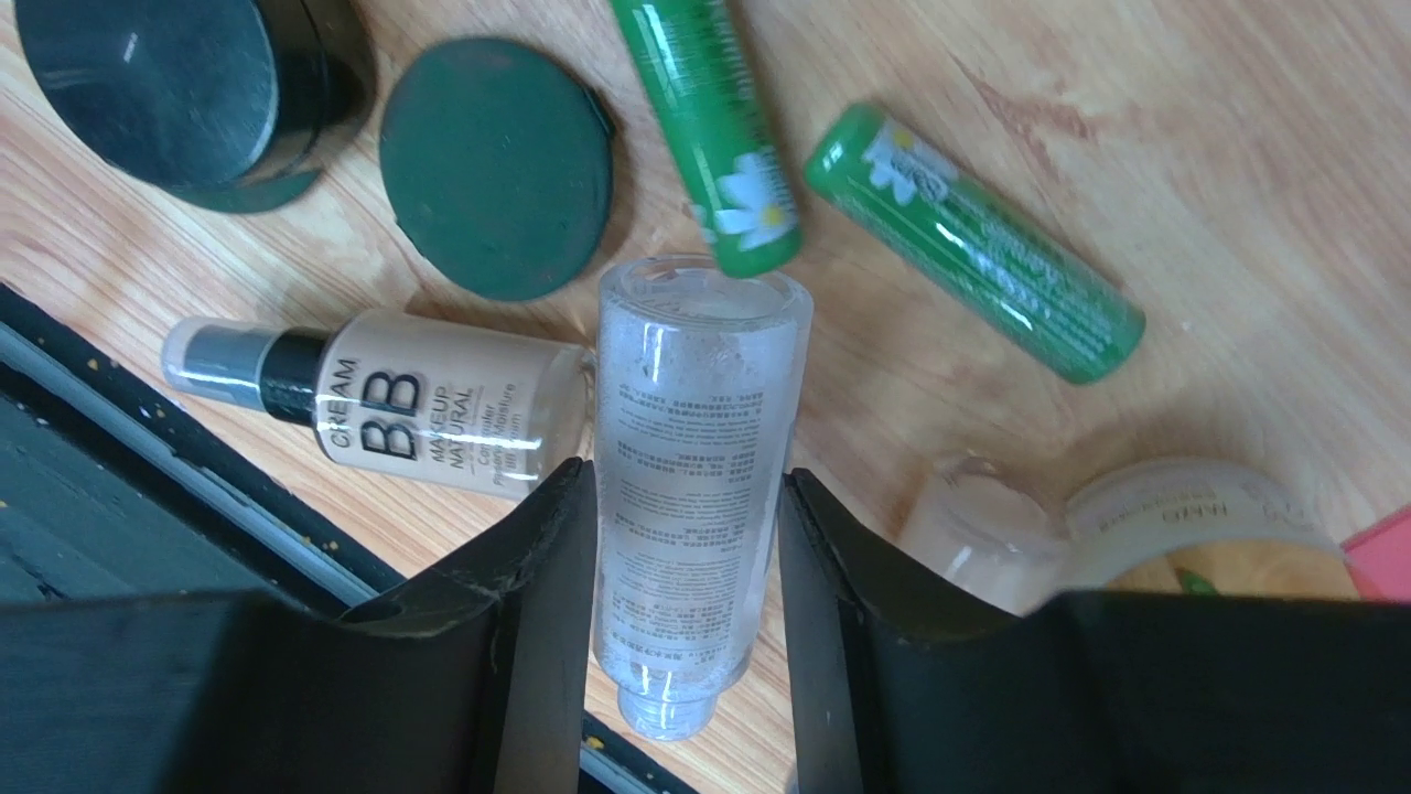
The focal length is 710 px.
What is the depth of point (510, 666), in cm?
6.8
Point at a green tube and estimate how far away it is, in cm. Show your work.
Position in the image: (722, 119)
Edge pixels: (668, 144), (761, 110)
Apparent size = √((761 − 668)² + (144 − 110)²) = 99 px
Physical size ≈ 1.8 cm
Distance from the camera = focal length × physical size ÷ apparent size = 710 × 1.8 ÷ 99 = 12.9 cm
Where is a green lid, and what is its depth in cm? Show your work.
Position in the image: (497, 130)
Edge pixels: (381, 169), (612, 169)
Apparent size = 612 − 381 = 231 px
Physical size ≈ 4.9 cm
Distance from the camera = focal length × physical size ÷ apparent size = 710 × 4.9 ÷ 231 = 15.1 cm
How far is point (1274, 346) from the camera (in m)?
0.141
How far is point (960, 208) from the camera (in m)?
0.124
